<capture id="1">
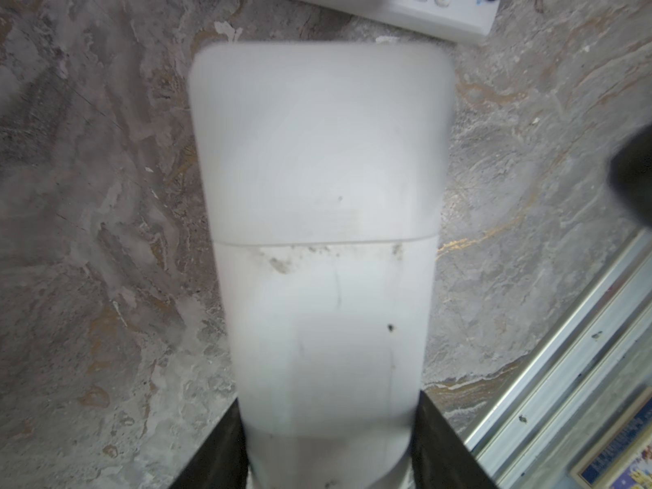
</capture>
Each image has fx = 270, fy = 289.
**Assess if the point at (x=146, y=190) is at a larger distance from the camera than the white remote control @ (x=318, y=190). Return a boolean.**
true

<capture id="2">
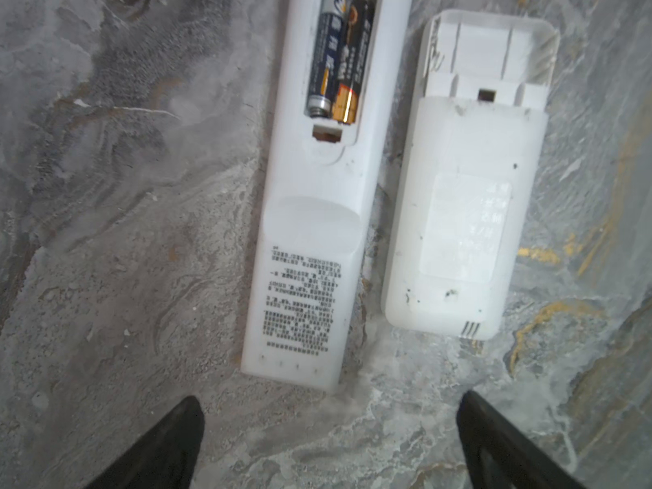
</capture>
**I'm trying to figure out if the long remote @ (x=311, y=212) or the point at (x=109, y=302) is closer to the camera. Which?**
the long remote @ (x=311, y=212)

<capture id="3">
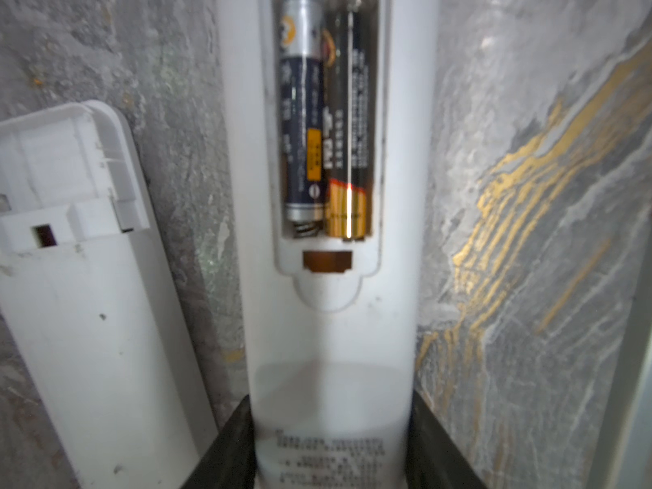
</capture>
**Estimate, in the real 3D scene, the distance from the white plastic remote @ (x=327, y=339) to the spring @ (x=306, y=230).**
roughly 2.6 centimeters

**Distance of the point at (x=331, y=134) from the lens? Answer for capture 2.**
roughly 11.4 centimeters

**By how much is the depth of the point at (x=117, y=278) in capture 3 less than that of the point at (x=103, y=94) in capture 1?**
6.0 centimeters

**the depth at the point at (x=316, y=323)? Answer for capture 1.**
roughly 6.6 centimeters

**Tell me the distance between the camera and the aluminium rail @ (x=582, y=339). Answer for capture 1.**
roughly 19.6 centimeters

